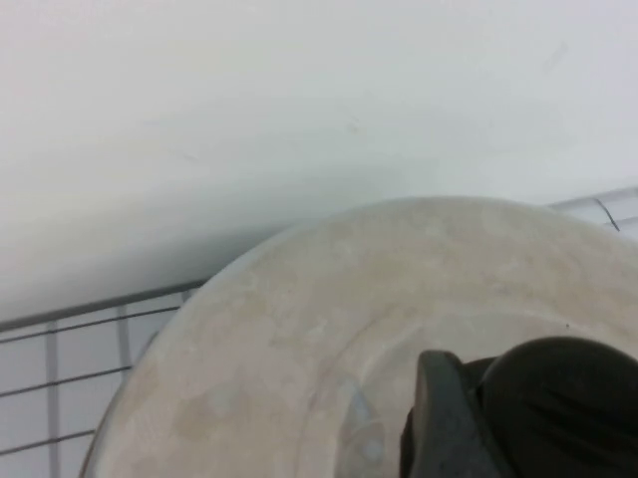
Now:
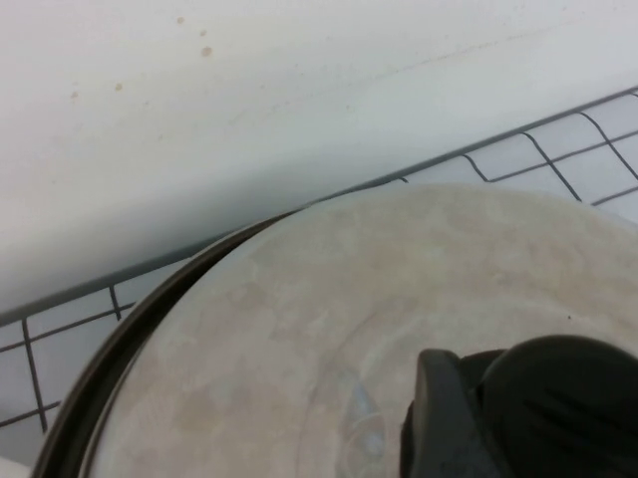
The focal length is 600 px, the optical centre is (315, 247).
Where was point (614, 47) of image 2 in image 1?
[632, 159]
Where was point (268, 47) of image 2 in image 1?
[386, 140]
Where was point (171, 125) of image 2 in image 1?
[312, 185]
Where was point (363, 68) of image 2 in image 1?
[445, 158]
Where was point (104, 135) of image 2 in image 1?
[269, 187]
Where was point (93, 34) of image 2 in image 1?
[284, 124]
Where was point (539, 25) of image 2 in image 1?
[575, 140]
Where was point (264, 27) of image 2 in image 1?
[386, 127]
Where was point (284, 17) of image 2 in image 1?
[400, 122]
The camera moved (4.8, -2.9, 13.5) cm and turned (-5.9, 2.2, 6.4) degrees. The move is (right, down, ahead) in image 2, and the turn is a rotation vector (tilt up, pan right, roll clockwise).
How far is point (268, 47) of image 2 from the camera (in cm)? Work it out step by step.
Same point in image 1: (386, 140)
Lens distortion: small
Corrected for the turn = (386, 140) rotated by (5.9, -2.2, -6.4) degrees = (348, 69)
Shift in x = 348 − 268 = 80 px
Pixels from centre = 348 − 315 = 33 px
Depth = (focal length × move right − pixels from centre × move ahead) ÷ shift = (600 × 4.8 − 33 × 13.5) ÷ 80 = (2880 − 445.5) ÷ 80 = 2434.5 ÷ 80 = 30.4 cm
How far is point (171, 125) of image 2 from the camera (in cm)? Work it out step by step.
Same point in image 1: (312, 185)
Lens distortion: small
Corrected for the turn = (312, 185) rotated by (5.9, -2.2, -6.4) degrees = (278, 124)
Shift in x = 278 − 171 = 107 px
Pixels from centre = 278 − 315 = -37 px
Depth = (focal length × move right − pixels from centre × move ahead) ÷ shift = (600 × 4.8 − (-37) × 13.5) ÷ 107 = (2880 − (-499.5)) ÷ 107 = 3379.5 ÷ 107 = 31.6 cm
